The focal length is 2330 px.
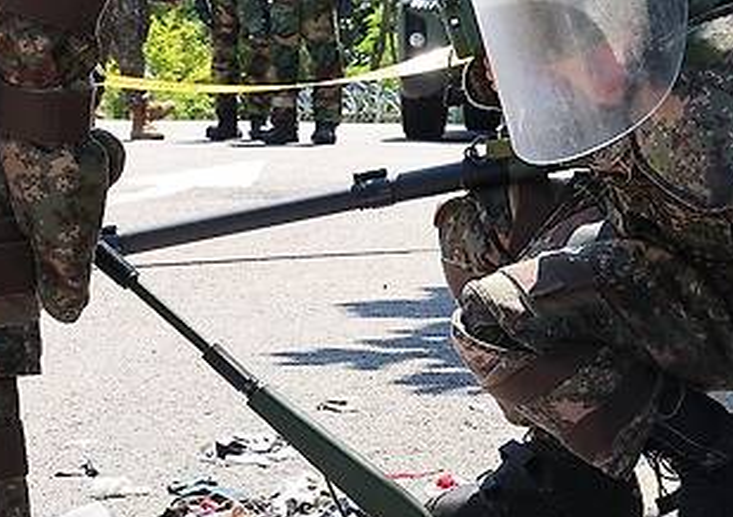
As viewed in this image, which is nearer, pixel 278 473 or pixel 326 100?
pixel 278 473

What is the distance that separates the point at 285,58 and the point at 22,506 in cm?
1682

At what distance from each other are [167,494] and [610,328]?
129cm

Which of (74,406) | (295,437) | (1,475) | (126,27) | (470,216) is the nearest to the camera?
(1,475)

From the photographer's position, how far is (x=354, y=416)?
6.05 meters

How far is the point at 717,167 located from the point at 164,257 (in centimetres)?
614

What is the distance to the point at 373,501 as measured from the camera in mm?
3723

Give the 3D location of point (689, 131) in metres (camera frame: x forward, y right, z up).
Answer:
(3.89, 0.54, 0.21)

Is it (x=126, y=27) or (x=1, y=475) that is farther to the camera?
(x=126, y=27)

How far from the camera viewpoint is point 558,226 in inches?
184

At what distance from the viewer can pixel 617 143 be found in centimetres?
404

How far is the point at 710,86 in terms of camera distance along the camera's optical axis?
3877 millimetres

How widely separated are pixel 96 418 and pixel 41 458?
0.54m

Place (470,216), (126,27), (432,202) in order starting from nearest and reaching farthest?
(470,216), (432,202), (126,27)

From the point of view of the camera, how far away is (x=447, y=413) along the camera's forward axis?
607 cm

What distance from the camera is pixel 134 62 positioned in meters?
18.3

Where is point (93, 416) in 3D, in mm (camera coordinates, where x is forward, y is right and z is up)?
(6116, -711, -412)

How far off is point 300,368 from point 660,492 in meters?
2.55

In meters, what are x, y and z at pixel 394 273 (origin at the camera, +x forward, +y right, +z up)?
(9.36, 0.11, -0.06)

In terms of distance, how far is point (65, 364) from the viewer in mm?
7026

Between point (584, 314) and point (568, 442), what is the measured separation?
237mm

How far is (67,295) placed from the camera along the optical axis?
10.5ft

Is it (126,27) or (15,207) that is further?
(126,27)
